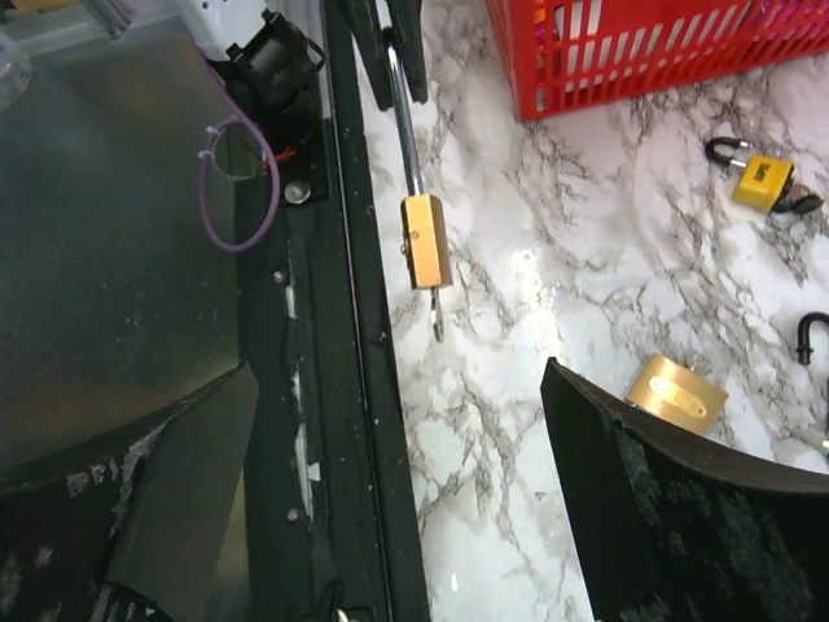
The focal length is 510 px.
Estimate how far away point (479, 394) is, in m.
0.470
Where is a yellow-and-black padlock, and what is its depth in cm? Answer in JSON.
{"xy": [767, 187], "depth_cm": 45.7}
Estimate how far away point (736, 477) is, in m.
0.069
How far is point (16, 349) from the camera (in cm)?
57.4
